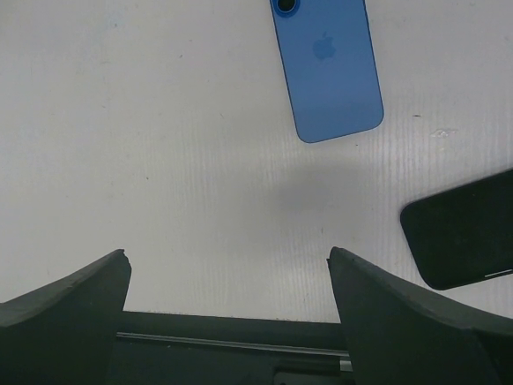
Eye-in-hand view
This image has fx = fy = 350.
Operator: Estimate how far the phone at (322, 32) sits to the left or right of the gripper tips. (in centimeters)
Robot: The TCP must translate sideways to align with the phone at (322, 32), by 7.4 centimeters right.
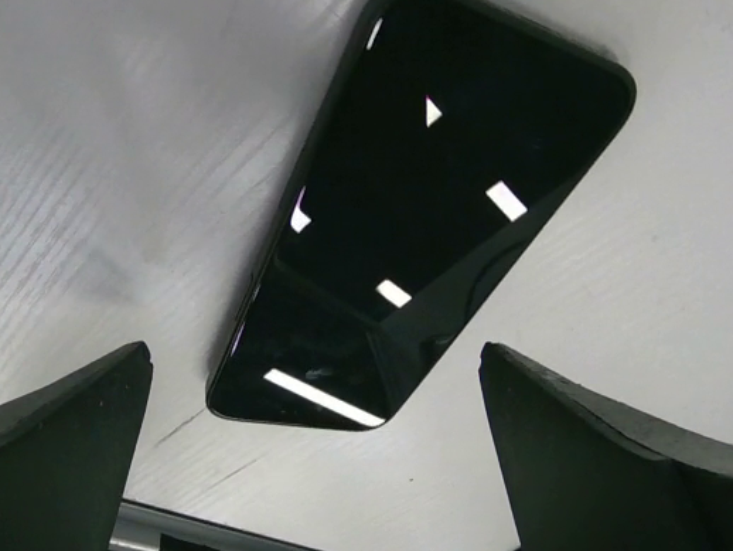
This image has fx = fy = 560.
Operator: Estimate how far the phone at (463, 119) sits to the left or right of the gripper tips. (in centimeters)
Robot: The TCP must translate sideways to align with the phone at (463, 119), by 3.4 centimeters right.
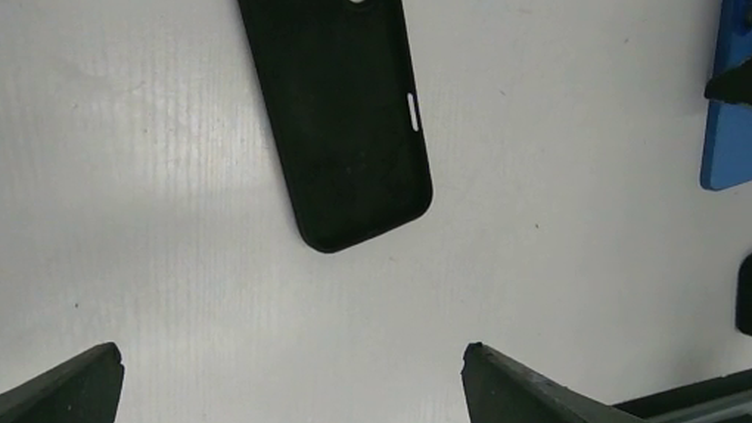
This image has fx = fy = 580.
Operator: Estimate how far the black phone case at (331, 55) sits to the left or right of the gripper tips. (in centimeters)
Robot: The TCP must translate sideways to align with the black phone case at (331, 55), by 1.7 centimeters right.
